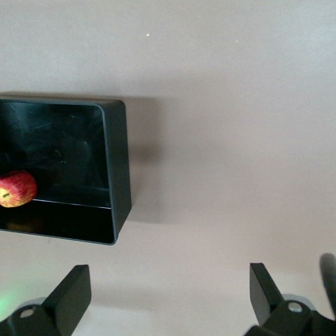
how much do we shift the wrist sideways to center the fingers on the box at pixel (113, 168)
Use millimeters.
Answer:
Maybe 101 mm to the left.
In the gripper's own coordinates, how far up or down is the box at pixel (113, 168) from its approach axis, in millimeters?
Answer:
Around 31 mm up, I think.
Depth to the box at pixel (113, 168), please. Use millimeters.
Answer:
It's about 418 mm away.
